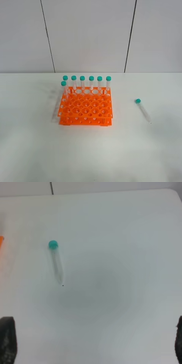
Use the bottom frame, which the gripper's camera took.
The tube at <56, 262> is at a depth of 49.3 centimetres.
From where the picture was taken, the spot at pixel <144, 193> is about 65.9 centimetres away.
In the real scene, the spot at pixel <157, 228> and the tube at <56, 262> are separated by 25.6 centimetres, point to point.
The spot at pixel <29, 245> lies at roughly 52.9 centimetres from the camera.
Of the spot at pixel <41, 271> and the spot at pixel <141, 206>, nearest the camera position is the spot at pixel <41, 271>.
